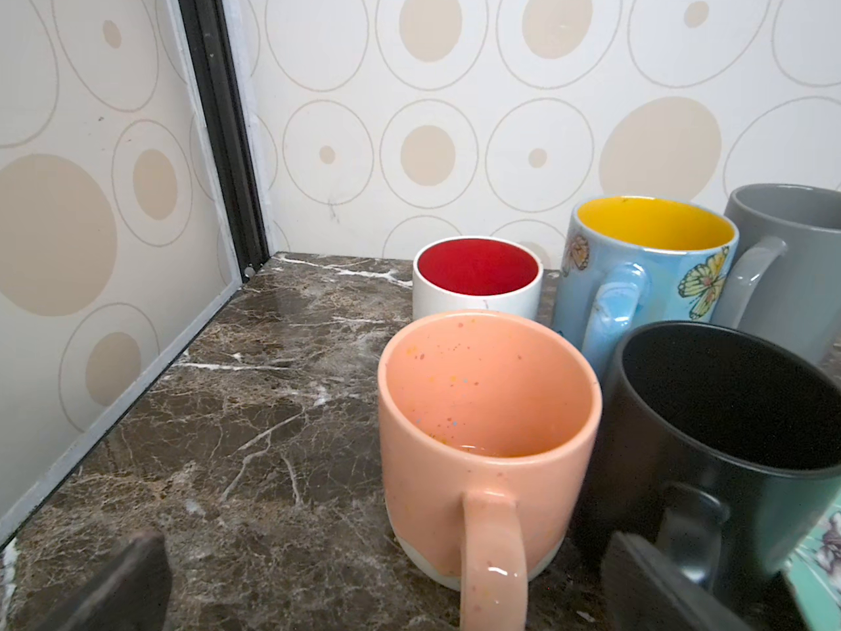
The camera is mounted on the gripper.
The side of the gripper that the peach mug at <480, 420> is on is the right.
The remaining forward travel before the fingers are even with the peach mug at <480, 420> is 128 mm.
